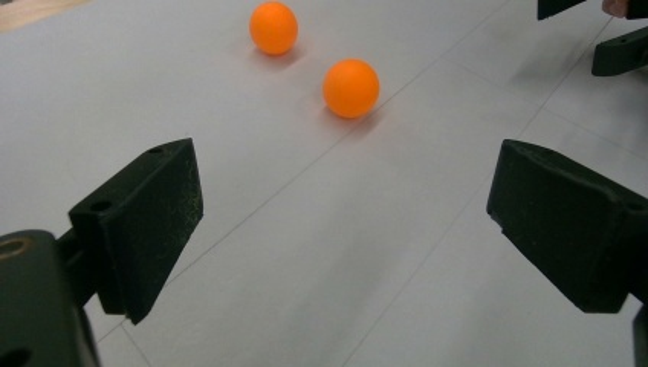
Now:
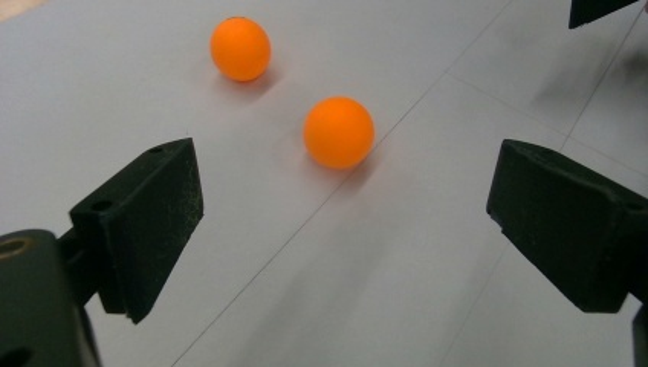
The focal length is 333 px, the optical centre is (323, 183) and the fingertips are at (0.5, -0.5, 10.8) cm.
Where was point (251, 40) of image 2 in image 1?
[282, 20]
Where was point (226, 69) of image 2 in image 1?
[261, 44]
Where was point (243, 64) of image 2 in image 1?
[275, 40]
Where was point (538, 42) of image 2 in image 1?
[520, 37]
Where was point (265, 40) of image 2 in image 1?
[294, 21]
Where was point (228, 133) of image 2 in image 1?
[260, 93]
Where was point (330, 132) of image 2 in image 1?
[344, 83]
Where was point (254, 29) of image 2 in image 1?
[285, 12]
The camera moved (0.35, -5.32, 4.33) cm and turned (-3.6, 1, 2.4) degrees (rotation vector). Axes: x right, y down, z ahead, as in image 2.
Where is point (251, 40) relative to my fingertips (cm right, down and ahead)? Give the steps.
Match in image 1: (282, 20)
Lens distortion: small
Corrected for the turn = (282, 20) rotated by (3.6, -1, -2.4) degrees = (267, -5)
Disparity in y = -5 - 40 = -45 px
Pixels from centre = -5 - 183 = -188 px
Depth = (focal length * move down - pixels from centre * move ahead) / disparity = (333 * (-5.32) - (-188) * 4.33) / (-45) = (-1771.56 - (-814.04)) / (-45) = -957.52 / (-45) = 21.3 cm
Right of the camera = (x - centre x) * depth / focal length = (251 - 323) * 21.3 / 333 = -4.6 cm
Down from the camera = (y - centre y) * depth / focal length = (40 - 183) * 21.3 / 333 = -9.1 cm
From the fingertips = (right, down, depth) - fingertips = (-4.6, -9.1, 21.3) - (0.5, -0.5, 10.8) = (-5.1, -8.6, 10.5) cm
Would closing now pinch that exact spot? no
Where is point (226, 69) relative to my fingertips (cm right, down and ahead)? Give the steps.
Match in image 1: (261, 44)
Lens distortion: small
Corrected for the turn = (261, 44) rotated by (3.6, -1, -2.4) degrees = (247, 21)
Disparity in y = 21 - 69 = -48 px
Pixels from centre = 21 - 183 = -162 px
Depth = (focal length * move down - pixels from centre * move ahead) / disparity = (333 * (-5.32) - (-162) * 4.33) / (-48) = (-1771.56 - (-701.46)) / (-48) = -1070.1 / (-48) = 22.3 cm
Right of the camera = (x - centre x) * depth / focal length = (226 - 323) * 22.3 / 333 = -6.5 cm
Down from the camera = (y - centre y) * depth / focal length = (69 - 183) * 22.3 / 333 = -7.6 cm
From the fingertips = (right, down, depth) - fingertips = (-6.5, -7.6, 22.3) - (0.5, -0.5, 10.8) = (-7.0, -7.1, 11.5) cm
Would closing now pinch that exact spot? no
